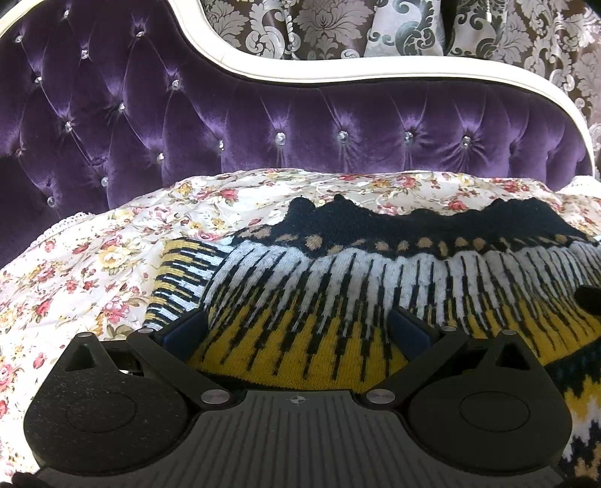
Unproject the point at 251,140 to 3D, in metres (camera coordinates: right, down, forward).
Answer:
(-0.068, -0.162, 0.391)

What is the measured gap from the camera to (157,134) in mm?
367

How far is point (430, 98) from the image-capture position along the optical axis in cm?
33.3

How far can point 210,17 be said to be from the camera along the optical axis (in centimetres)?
32.9

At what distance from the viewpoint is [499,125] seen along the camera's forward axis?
321 millimetres

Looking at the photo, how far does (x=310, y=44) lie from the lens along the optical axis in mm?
390

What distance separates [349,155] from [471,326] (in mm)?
319

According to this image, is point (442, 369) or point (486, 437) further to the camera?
point (442, 369)

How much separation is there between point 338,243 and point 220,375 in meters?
0.106

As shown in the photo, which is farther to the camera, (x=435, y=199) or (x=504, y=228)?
(x=435, y=199)

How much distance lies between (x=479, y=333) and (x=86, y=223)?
0.403 meters

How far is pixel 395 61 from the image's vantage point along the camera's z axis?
336 mm

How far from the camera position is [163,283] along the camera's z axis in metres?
0.163

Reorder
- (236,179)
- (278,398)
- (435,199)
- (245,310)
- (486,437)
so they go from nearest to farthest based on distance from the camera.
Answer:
1. (486,437)
2. (278,398)
3. (245,310)
4. (435,199)
5. (236,179)

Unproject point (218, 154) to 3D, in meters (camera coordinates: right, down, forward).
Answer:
(-0.121, -0.144, 0.395)

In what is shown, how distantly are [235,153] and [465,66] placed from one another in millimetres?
401

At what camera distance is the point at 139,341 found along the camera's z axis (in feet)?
0.270
